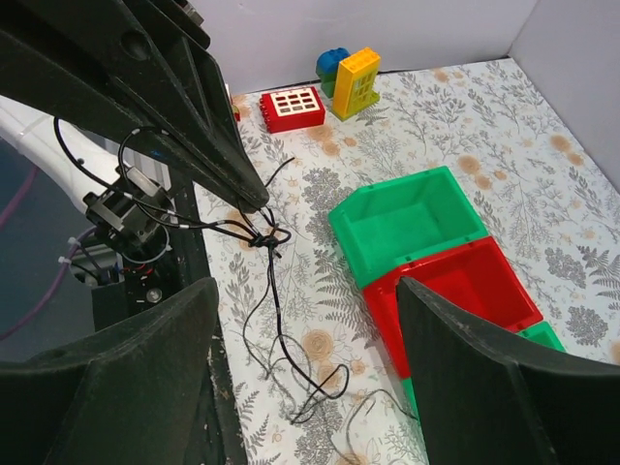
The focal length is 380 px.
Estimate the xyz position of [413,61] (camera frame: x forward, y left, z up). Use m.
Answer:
(0.807, -0.219, 0.374)

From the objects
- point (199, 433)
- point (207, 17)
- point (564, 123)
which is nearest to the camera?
point (199, 433)

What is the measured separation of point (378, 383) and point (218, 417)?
199 millimetres

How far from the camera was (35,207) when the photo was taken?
1.800ft

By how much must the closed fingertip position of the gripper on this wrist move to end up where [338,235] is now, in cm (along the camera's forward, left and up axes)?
(38.5, -4.1, 2.0)

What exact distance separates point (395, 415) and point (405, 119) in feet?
1.629

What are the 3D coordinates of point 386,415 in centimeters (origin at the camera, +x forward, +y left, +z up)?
(45.8, -9.2, -21.6)

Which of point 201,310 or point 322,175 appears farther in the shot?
point 322,175

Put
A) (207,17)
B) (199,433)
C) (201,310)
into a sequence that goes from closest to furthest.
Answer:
(201,310) < (199,433) < (207,17)

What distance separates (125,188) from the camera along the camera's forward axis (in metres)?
0.410

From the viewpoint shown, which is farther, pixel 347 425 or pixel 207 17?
pixel 207 17

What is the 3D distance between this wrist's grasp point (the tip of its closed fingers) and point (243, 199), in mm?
50

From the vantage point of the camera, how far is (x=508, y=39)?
79.6 cm

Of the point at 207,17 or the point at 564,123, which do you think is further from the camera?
the point at 564,123

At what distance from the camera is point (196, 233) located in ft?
1.824

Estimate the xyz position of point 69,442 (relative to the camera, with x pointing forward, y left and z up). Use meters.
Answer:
(0.062, 0.040, -0.034)

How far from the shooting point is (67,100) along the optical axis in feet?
0.420

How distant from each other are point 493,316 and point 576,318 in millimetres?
134

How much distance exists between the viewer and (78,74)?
0.417 feet

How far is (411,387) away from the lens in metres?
0.441

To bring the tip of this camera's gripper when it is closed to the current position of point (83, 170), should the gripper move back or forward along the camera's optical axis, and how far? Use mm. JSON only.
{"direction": "forward", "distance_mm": 234}

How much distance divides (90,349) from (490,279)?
1.697ft

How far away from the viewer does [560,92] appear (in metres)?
0.726

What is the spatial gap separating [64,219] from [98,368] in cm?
57.6

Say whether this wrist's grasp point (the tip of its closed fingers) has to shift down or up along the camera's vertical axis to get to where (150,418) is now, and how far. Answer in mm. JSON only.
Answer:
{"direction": "down", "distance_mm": 23}

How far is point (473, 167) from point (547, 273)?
21.1 cm

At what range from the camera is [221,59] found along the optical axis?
68.0 centimetres
